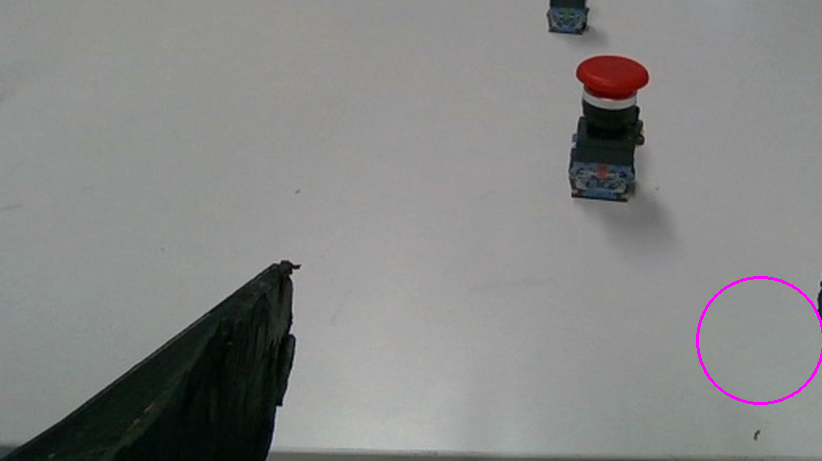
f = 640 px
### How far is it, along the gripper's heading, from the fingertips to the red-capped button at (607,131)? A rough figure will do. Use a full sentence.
Counting only the direction the gripper points, the red-capped button at (607,131) is ahead of the jaw tips by 22 cm.

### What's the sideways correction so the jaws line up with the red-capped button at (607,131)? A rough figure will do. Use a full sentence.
The sideways correction needed to align the end effector with the red-capped button at (607,131) is 5 cm to the right.

